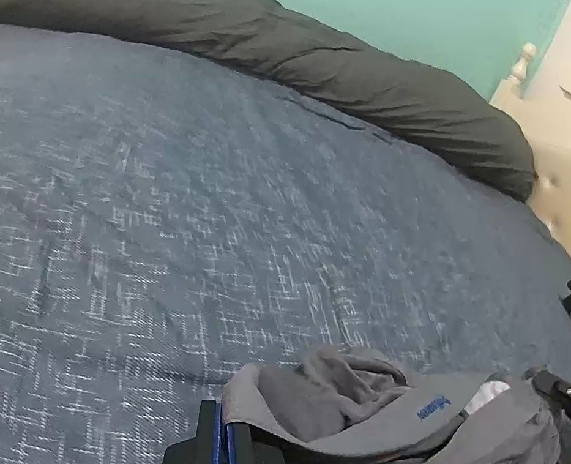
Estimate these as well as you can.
[request] Depth to the point at [37, 237], please.
[reply] 179 mm
[request] Camera distance of the point at [479, 245]?
[reply] 576 mm
[request] What depth would a depth sensor at the camera report for the point at [291, 185]?
[reply] 381 mm
